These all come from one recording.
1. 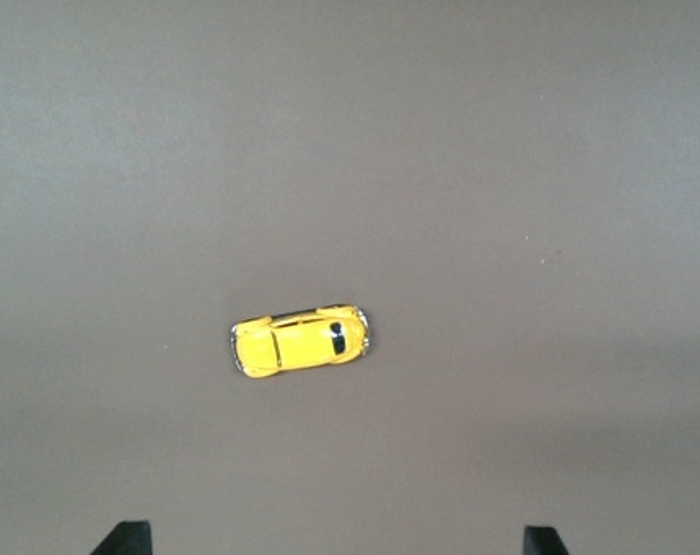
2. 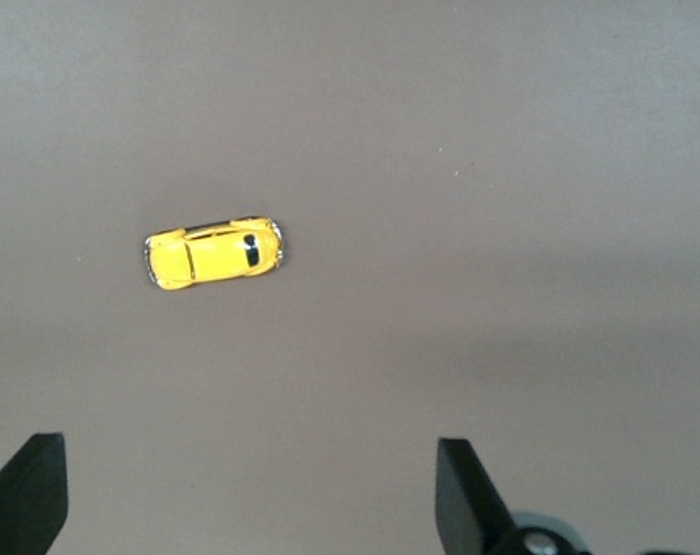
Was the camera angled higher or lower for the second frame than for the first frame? lower
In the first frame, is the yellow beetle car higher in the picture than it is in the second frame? no
